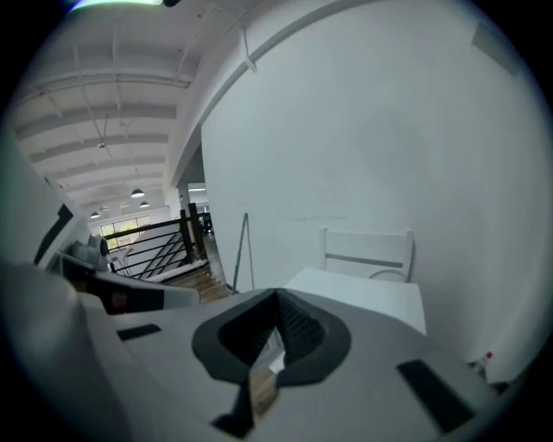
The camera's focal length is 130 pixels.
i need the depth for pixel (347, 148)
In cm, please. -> About 42.4 centimetres from the camera.
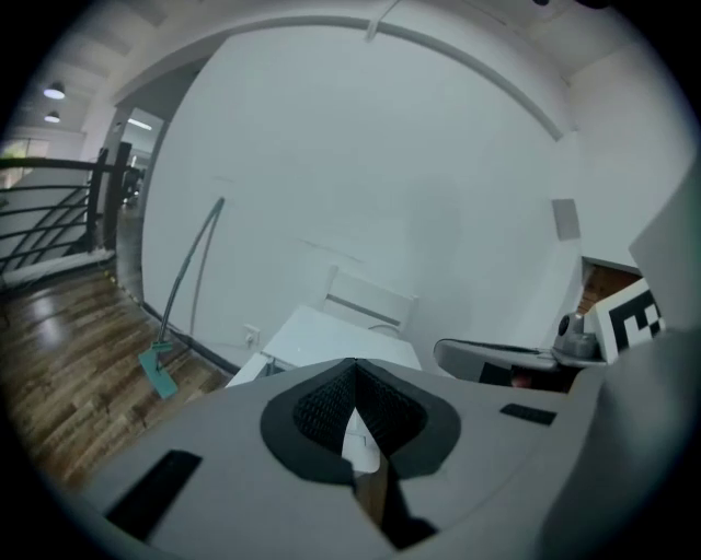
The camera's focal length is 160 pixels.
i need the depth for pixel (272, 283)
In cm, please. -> About 63.1 centimetres from the camera.
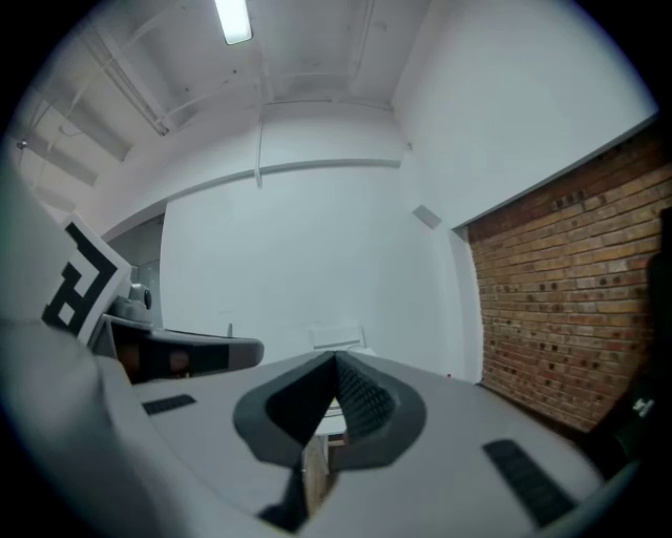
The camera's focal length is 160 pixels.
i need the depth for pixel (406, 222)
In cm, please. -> About 117.0 centimetres from the camera.
